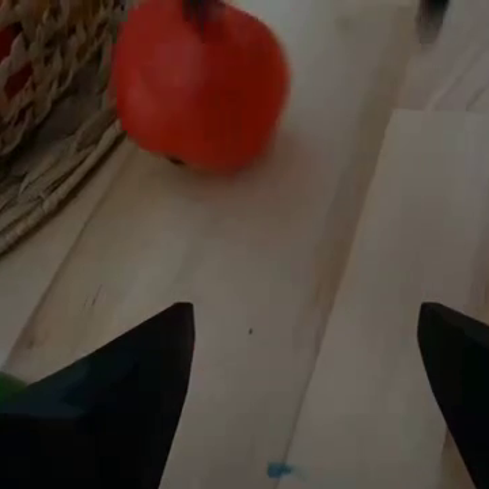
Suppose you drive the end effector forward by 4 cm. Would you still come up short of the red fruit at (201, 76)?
Yes
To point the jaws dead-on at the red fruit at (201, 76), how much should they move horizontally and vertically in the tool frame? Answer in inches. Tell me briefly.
It's 1.5 in to the left and 2.4 in up.
